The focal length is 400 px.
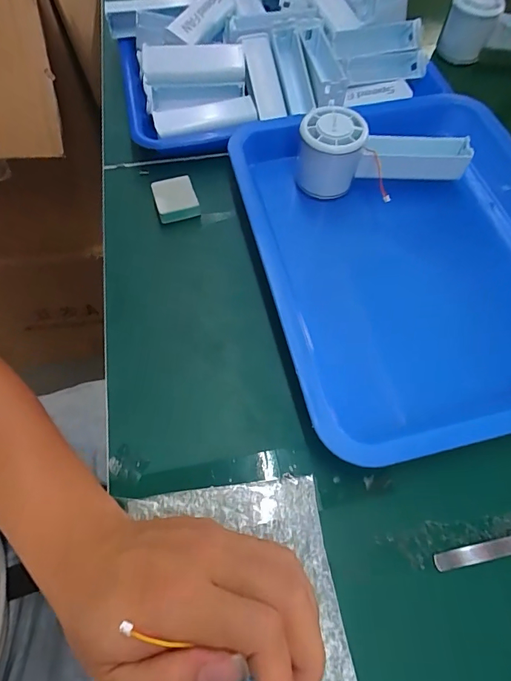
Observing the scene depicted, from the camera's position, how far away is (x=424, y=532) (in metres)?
0.26

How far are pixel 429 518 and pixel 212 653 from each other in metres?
0.17

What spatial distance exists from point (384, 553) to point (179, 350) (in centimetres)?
19.9

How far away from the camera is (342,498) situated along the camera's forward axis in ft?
0.88

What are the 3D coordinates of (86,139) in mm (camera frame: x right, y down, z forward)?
(-234, -280, 562)

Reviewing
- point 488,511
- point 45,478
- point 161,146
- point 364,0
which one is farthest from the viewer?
point 364,0

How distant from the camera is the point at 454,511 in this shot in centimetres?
26.6

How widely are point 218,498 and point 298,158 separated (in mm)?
325

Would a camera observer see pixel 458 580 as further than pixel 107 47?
No

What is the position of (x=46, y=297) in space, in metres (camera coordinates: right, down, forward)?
(-0.436, -0.089, 0.842)

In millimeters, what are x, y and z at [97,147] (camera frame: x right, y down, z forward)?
(-224, -273, 572)

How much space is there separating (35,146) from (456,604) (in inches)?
21.17

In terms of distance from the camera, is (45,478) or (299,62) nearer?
(45,478)

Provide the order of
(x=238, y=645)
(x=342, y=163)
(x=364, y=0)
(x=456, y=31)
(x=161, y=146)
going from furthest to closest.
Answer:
(x=456, y=31) > (x=364, y=0) > (x=161, y=146) > (x=342, y=163) > (x=238, y=645)

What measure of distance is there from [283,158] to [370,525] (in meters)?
0.34

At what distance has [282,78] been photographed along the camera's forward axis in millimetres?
453

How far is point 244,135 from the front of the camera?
38.3cm

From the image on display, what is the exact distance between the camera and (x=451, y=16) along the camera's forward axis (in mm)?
476

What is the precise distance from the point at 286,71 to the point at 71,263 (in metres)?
0.51

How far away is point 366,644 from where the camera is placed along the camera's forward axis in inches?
9.39

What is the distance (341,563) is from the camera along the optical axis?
252 millimetres

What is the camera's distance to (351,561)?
0.25 metres

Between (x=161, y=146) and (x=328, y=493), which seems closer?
(x=328, y=493)
